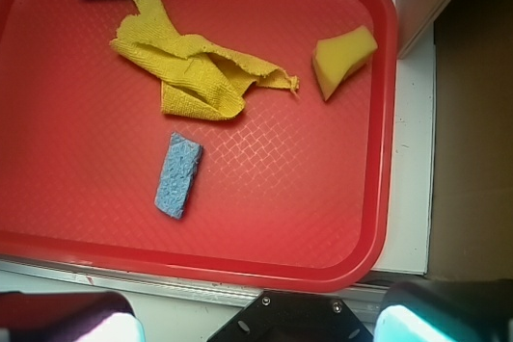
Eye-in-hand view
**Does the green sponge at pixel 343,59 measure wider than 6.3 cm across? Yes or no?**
No.

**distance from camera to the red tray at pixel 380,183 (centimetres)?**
Approximately 27.3 cm.

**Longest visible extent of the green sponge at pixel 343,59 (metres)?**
Approximately 0.062 m.

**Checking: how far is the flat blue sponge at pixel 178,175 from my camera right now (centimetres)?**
Approximately 27.3 cm.

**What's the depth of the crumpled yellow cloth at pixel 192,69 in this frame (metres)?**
Approximately 0.267 m.

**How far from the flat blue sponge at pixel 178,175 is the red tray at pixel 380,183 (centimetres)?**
Approximately 17.4 cm.

